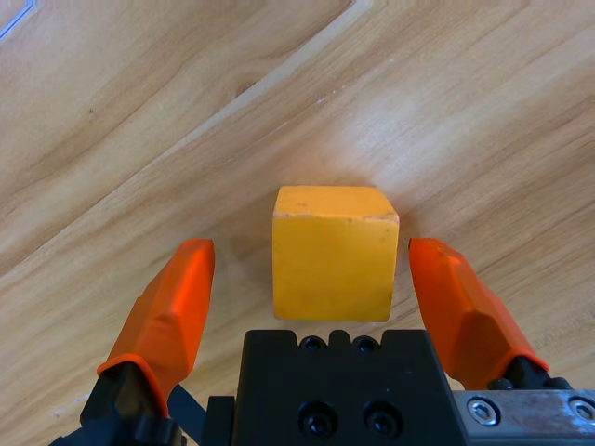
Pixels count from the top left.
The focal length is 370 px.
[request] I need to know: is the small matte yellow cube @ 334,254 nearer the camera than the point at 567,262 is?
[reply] Yes.
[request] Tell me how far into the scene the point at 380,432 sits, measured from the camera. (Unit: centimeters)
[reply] Close to 6.6cm.
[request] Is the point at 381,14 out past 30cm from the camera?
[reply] No.
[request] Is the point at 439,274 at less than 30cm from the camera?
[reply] Yes.
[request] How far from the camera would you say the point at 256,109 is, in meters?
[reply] Estimated at 0.140m.
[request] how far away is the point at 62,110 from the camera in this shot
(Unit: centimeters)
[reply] Estimated at 14.2cm.
